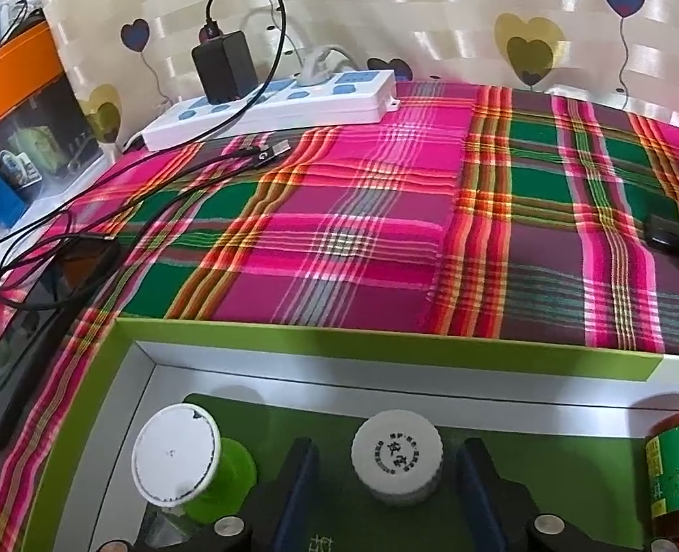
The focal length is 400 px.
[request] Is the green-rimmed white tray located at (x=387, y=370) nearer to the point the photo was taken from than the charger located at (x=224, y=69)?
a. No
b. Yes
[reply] b. Yes
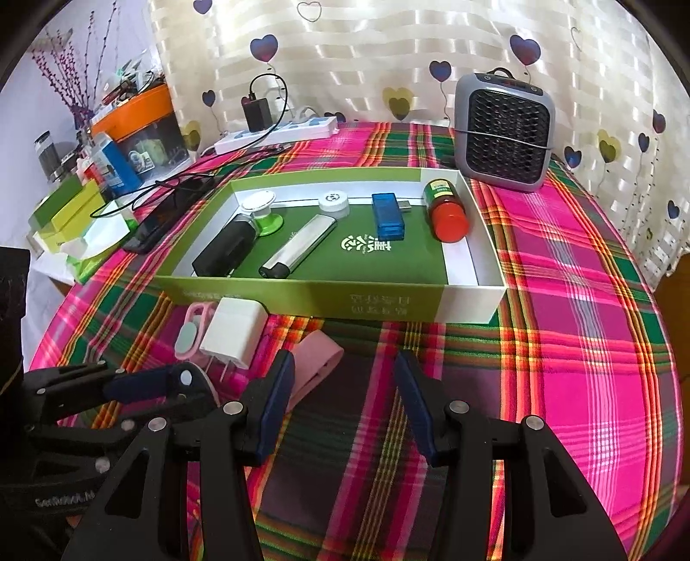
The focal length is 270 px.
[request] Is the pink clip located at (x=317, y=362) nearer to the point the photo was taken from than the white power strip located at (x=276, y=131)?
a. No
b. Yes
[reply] b. Yes
